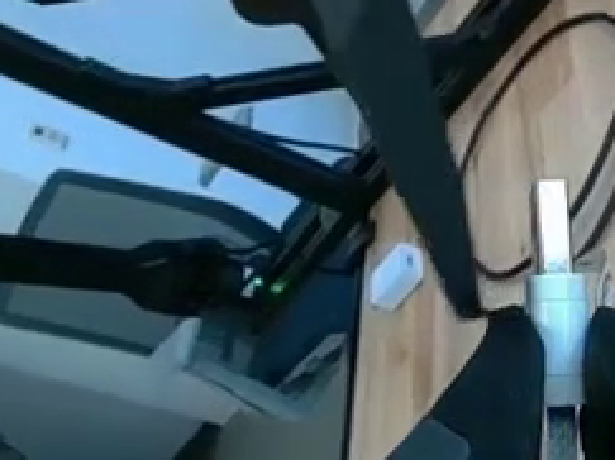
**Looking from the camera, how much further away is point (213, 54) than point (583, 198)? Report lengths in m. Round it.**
2.9m

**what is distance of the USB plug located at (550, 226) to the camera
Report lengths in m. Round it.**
0.1m

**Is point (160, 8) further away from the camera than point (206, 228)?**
Yep

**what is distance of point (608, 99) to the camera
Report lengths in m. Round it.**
0.5m

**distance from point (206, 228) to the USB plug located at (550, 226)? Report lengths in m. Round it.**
2.1m

